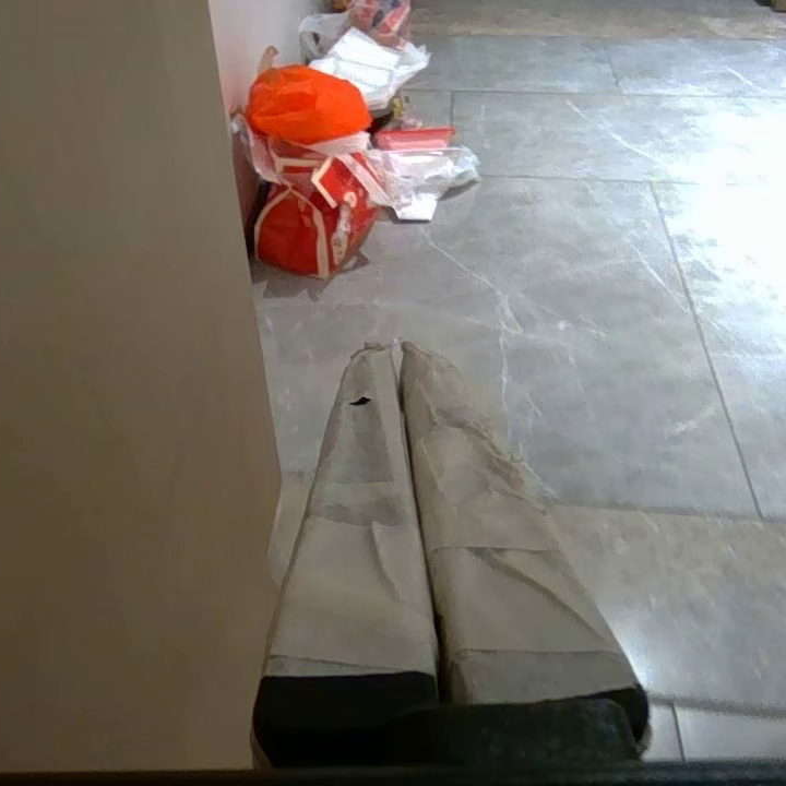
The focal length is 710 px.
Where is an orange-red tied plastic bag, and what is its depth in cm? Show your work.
Pixel: (306, 107)
Opposite edges: (250, 92), (370, 122)
Span in pixels = √((370 - 250)² + (122 - 92)²) = 124 px
Physical span ≈ 19.5 cm
Depth = focal length · physical span / span in pixels = 710 · 19.5 / 124 = 111.7 cm
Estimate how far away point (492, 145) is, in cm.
156.5
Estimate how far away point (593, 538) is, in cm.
87.8
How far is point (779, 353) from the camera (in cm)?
108.6
